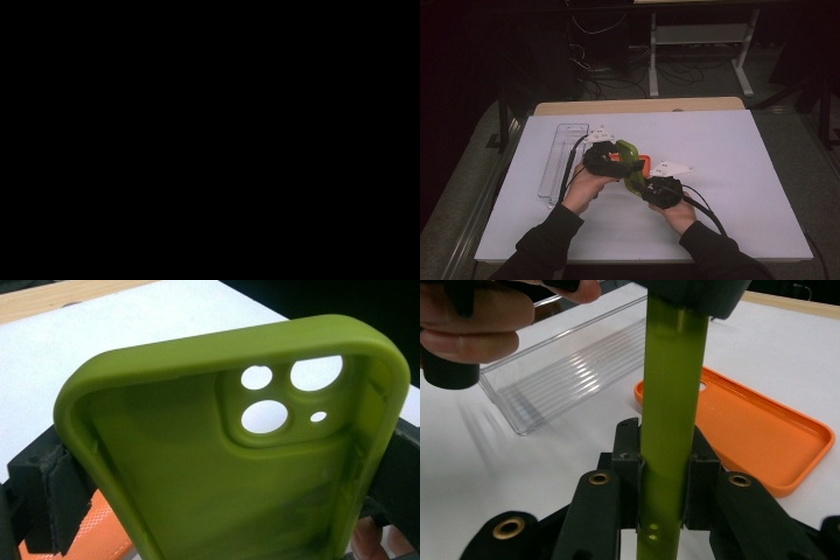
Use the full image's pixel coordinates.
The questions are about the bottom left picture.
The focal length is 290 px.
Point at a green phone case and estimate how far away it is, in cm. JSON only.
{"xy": [233, 460], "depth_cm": 8.3}
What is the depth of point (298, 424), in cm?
8.0
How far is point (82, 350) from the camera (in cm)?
31.2
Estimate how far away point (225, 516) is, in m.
0.095
